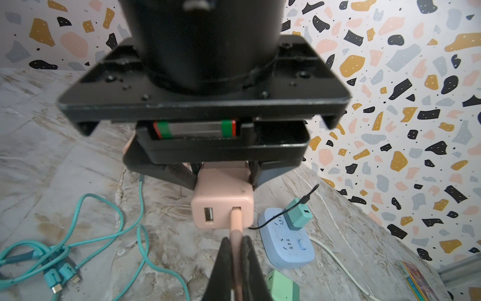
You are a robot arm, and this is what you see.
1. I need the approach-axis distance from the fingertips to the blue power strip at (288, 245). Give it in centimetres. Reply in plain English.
Depth-wise, along the approach, the blue power strip at (288, 245) lies in front of the fingers by 13.7cm.
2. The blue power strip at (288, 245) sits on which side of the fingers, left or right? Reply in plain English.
To center on the blue power strip at (288, 245), the arm must translate right.
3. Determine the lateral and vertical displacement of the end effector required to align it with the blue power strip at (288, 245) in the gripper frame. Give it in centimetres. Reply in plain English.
The sideways and vertical offset from the gripper's axis to the blue power strip at (288, 245) is 9.0cm right and 19.0cm down.
